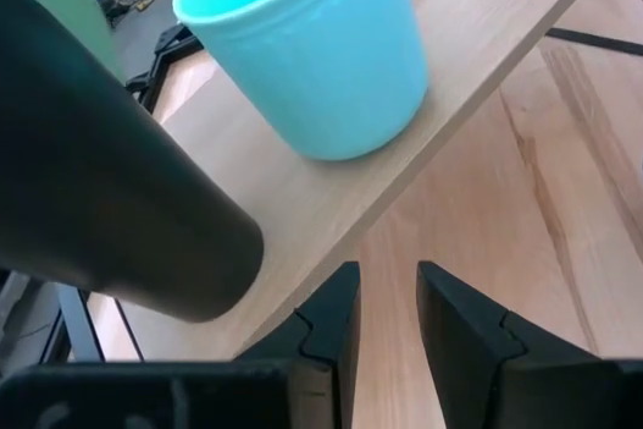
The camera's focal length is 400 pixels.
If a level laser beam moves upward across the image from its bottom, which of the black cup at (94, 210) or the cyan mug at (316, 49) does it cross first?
The black cup.
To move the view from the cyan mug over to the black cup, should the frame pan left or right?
Left.
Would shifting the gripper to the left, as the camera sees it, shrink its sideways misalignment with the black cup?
Yes.
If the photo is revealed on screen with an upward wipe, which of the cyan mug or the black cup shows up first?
The black cup.
